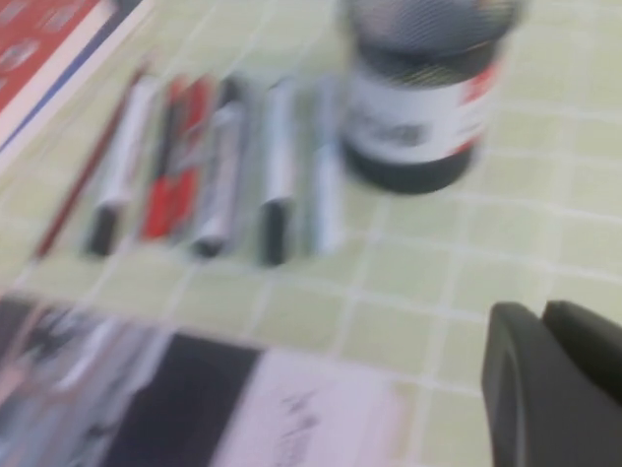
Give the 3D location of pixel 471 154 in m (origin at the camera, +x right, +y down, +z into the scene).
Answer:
(0.093, -0.046, 0.349)

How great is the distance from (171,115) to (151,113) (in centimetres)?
1.9

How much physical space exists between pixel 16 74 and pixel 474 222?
328 mm

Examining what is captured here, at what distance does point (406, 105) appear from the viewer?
1.012 ft

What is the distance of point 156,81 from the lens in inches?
17.50

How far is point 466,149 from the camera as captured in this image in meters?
0.339

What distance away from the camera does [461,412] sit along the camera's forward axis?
27.1cm

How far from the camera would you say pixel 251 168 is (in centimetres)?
38.0

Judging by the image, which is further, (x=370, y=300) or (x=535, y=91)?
(x=535, y=91)

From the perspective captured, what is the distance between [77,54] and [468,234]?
1.043ft

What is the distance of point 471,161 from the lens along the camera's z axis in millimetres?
356

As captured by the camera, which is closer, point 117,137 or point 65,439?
point 65,439

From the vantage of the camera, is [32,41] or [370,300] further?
[32,41]

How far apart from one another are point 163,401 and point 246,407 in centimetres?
3.9

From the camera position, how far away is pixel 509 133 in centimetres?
37.8

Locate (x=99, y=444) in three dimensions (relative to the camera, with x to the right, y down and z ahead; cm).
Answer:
(-9.4, 9.4, 26.5)

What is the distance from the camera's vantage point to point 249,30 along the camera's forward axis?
0.473 metres

